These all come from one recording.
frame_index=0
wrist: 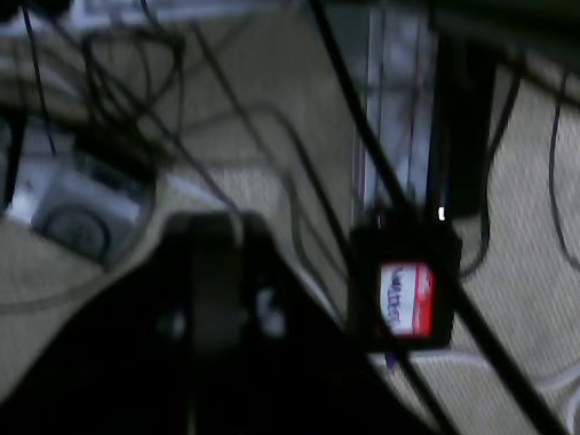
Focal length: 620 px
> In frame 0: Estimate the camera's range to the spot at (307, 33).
593 millimeters.
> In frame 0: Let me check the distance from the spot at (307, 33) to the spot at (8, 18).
263 millimeters.
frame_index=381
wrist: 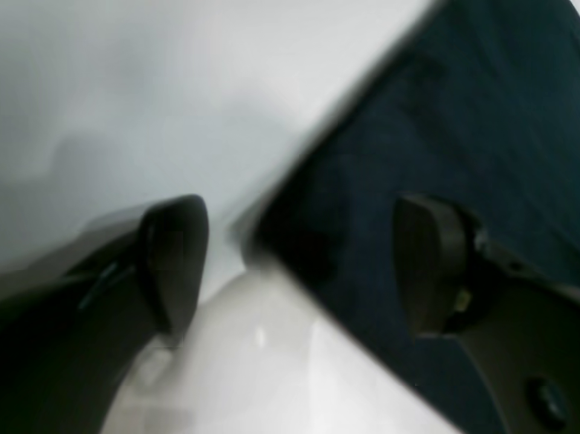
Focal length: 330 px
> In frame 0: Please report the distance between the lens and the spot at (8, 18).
493 millimeters.
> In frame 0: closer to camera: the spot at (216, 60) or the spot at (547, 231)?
The spot at (216, 60).
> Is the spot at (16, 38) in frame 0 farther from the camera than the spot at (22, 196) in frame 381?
Yes.
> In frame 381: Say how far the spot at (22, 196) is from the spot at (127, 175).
28 millimeters.
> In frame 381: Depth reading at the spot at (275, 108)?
132 millimeters.
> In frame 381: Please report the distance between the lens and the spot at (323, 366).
126 millimeters.
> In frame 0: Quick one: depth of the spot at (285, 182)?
640 millimeters.
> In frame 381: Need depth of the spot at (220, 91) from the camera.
125 millimeters.
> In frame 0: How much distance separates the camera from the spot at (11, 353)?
662 millimeters.
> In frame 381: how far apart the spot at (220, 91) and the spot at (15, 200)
73 millimeters.
